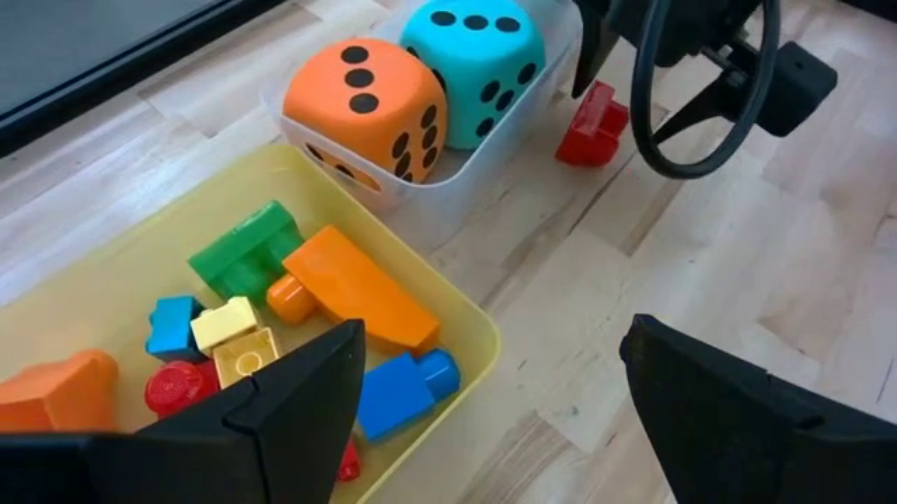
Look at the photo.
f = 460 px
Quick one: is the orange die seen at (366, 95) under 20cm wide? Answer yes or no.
Yes
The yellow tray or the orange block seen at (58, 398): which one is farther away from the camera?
The yellow tray sits farther back.
